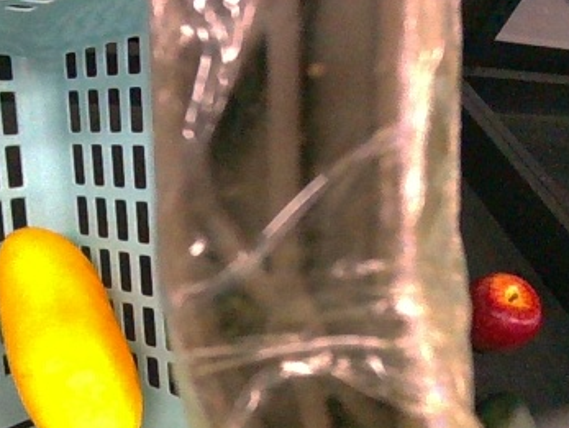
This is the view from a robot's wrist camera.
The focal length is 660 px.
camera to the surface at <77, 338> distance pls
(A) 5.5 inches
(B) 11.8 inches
B
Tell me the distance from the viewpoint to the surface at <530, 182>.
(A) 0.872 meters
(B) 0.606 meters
A
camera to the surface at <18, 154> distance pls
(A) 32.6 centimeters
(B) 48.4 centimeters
A
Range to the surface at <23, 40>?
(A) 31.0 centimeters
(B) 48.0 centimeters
A
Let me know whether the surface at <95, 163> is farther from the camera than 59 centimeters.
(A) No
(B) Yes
A
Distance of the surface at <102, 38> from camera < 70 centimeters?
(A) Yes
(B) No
A
